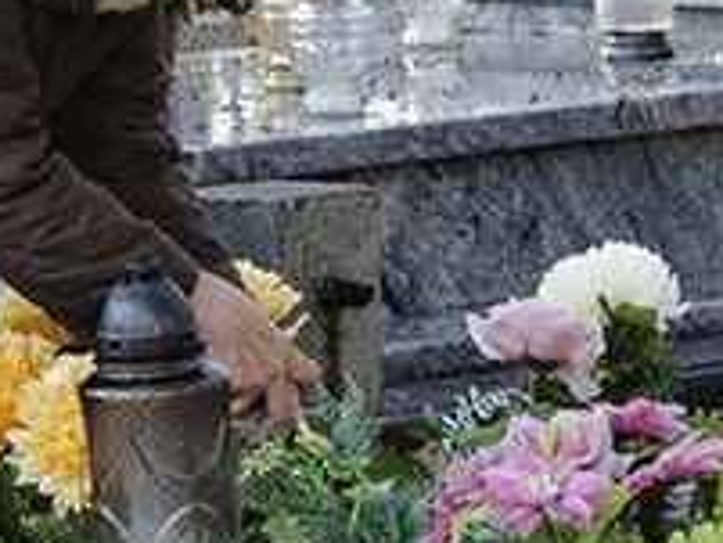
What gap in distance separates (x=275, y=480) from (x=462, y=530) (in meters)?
0.40

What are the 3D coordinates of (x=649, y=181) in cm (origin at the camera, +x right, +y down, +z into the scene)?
(52, -16, 854)

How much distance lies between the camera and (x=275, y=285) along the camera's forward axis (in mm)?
5262

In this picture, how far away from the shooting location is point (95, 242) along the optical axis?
15.7ft

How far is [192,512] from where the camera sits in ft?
14.5

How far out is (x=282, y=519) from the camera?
4.85 metres

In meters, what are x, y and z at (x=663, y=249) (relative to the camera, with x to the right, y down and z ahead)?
(0.55, -0.04, 8.59)

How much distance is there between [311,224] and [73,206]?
1.83 meters

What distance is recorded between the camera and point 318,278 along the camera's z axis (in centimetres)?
662

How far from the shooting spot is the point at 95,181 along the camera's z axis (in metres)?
5.11

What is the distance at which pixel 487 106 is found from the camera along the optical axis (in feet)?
27.6

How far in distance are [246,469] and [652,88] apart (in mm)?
3829

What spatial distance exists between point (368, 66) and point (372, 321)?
250cm

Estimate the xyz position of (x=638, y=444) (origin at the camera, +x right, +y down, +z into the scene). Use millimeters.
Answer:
(293, 183, 4980)

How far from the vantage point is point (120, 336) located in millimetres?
4407

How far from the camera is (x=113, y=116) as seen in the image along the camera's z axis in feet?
16.9
